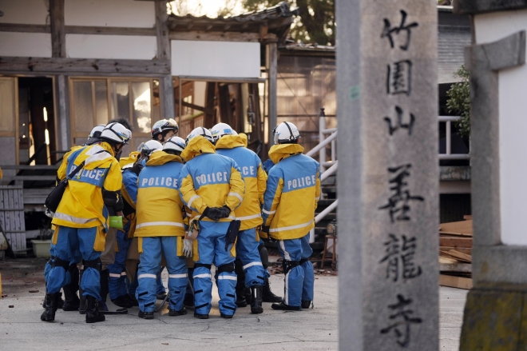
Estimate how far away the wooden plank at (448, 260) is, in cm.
1196.1
